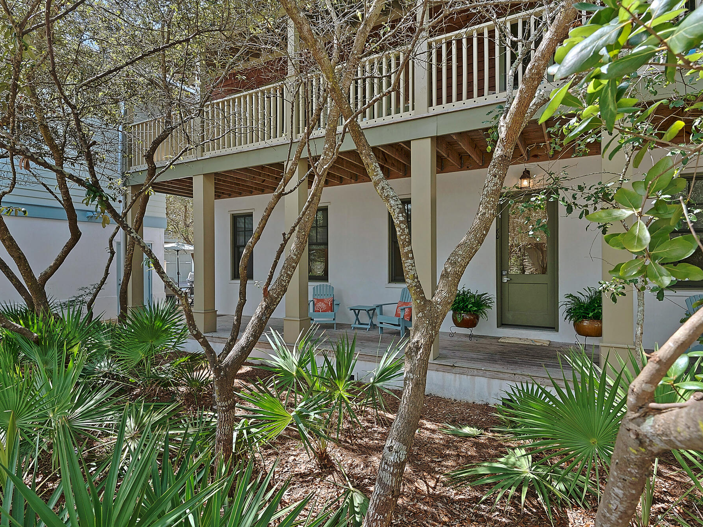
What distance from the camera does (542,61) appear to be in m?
2.24

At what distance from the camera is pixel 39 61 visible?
3.89 metres

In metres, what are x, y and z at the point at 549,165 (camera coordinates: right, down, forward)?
(3.05, -1.52, 6.53)

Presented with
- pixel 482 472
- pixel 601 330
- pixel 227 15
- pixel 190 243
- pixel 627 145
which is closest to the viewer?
pixel 482 472

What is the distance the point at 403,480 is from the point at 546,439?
101 centimetres

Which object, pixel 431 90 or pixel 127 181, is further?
pixel 127 181

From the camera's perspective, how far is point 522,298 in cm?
704

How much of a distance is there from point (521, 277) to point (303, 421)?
536 centimetres

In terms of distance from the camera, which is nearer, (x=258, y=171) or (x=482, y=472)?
(x=482, y=472)

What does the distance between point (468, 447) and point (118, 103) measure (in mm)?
6690

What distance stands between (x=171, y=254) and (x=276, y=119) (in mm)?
17932

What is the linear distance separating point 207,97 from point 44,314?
118 inches

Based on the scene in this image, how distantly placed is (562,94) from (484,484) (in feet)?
9.10

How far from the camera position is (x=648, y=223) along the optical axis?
1232 mm

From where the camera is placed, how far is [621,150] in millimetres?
4553

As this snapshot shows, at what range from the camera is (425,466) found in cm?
322

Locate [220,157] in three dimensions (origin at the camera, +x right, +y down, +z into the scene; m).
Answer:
(-2.23, -1.80, 7.14)

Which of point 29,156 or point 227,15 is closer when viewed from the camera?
point 29,156

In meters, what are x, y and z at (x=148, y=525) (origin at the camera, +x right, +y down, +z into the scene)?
(-0.62, 0.79, 1.27)

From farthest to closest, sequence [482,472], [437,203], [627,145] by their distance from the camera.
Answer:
[437,203] > [627,145] > [482,472]

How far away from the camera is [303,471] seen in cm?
312

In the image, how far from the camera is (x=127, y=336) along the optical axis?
4356mm

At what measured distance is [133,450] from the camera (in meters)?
2.80
